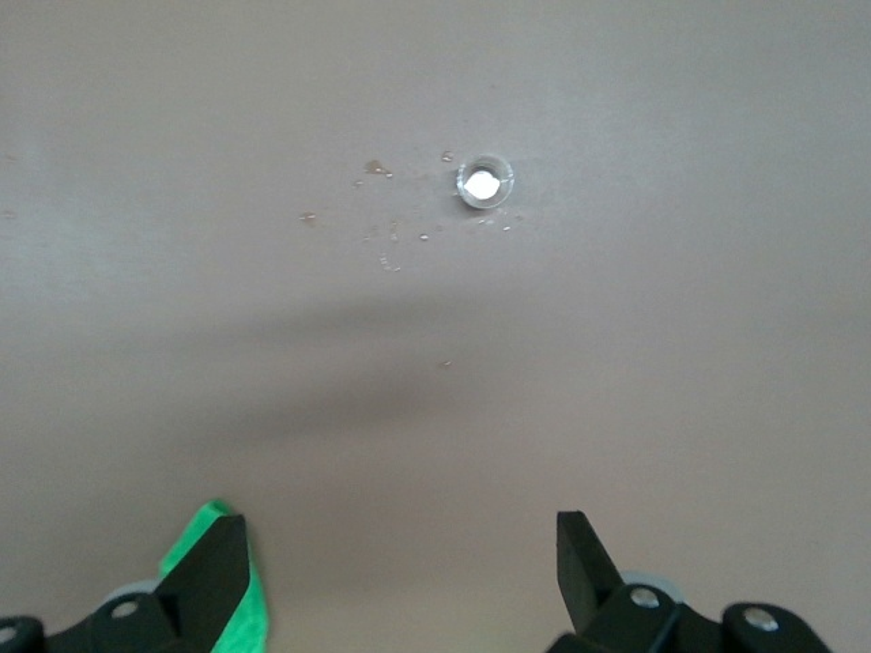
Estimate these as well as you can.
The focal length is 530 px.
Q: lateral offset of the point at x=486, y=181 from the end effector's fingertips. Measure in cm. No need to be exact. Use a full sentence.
The lateral offset of the point at x=486, y=181 from the gripper fingertips is 6 centimetres to the right.
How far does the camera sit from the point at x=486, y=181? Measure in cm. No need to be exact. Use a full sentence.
Judging by eye, the point at x=486, y=181 is 55 centimetres from the camera.
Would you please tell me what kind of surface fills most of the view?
A smooth, plain greyish-beige surface
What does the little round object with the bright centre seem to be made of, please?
Clear plastic or glass
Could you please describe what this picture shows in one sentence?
Two black gripper fingers, the left one with something bright green on it, are in front of a plain greyish surface with a small, clear round object and scattered droplets on it.
